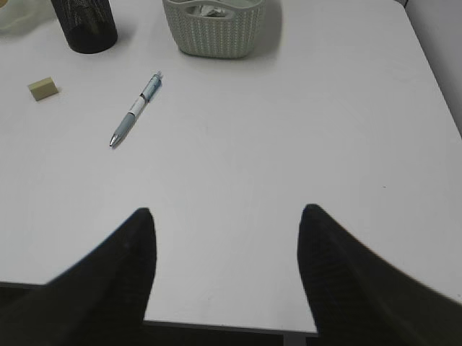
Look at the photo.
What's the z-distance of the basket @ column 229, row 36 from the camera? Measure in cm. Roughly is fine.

About 50 centimeters

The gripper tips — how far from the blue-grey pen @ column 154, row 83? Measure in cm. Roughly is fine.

About 41 centimeters

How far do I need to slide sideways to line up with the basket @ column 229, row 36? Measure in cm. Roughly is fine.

1 centimeter right

